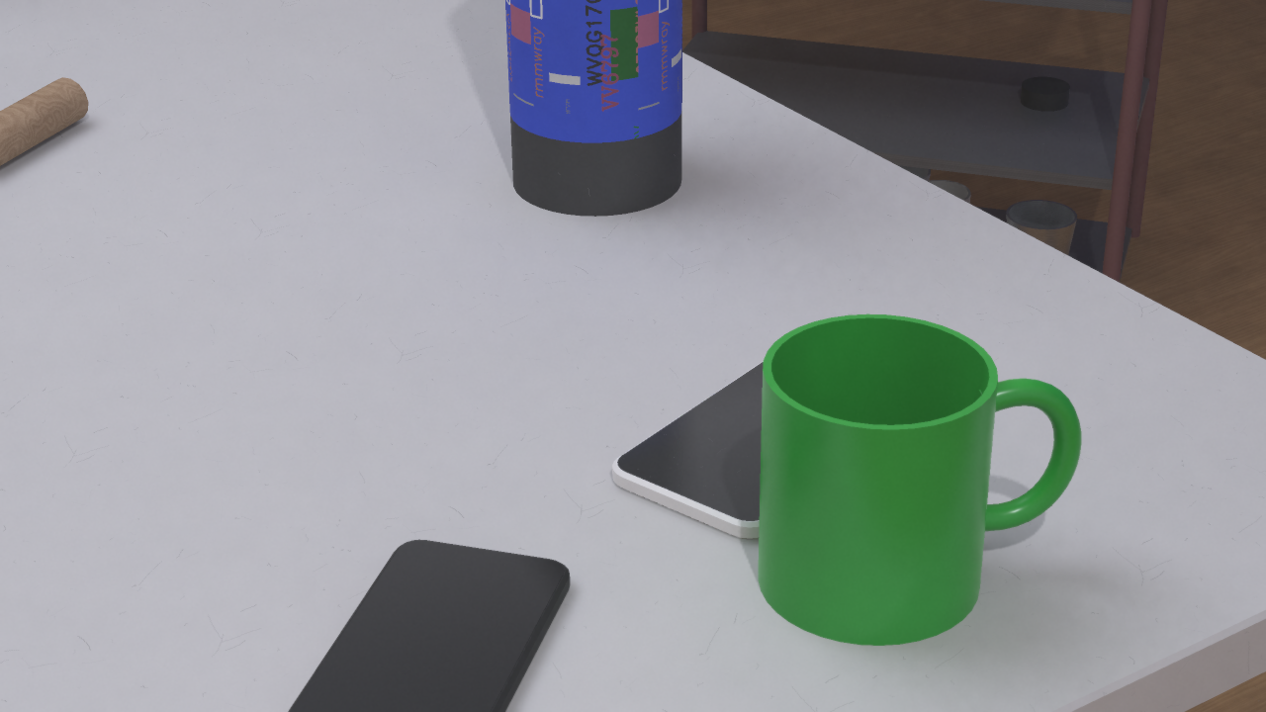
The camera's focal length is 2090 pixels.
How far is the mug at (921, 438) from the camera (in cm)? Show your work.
Actual span: about 11.6 cm
Opposite edges: (916, 641), (924, 321)
Span in the image = sqrt((924 - 916)^2 + (641 - 321)^2) = 320 px
Distance from the camera = focal length * actual span / span in the image = 2090 * 11.6 / 320 = 75.8 cm
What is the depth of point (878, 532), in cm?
71.5
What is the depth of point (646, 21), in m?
1.01
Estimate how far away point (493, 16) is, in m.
1.30
